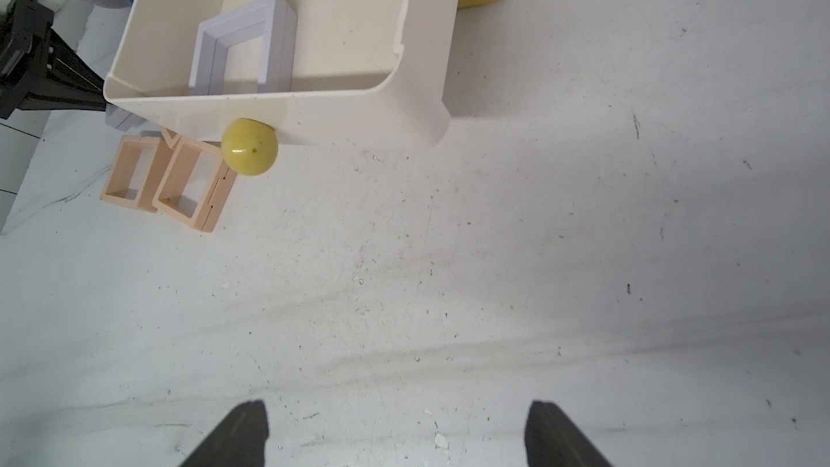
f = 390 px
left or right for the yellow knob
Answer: Should be left.
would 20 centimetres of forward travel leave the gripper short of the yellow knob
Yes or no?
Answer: No
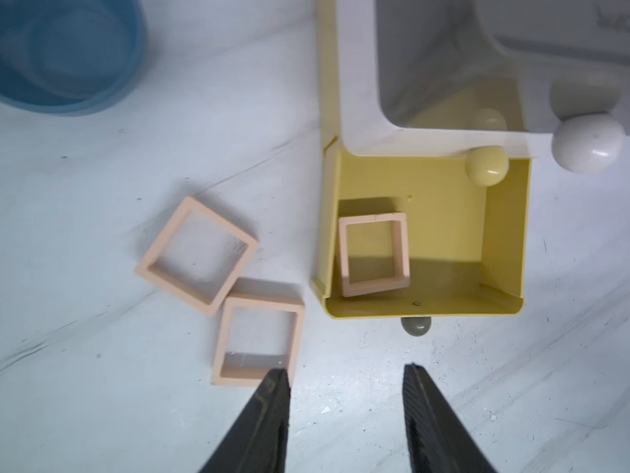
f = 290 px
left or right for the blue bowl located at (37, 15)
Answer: Should be left.
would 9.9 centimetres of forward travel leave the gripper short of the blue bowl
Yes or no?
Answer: Yes
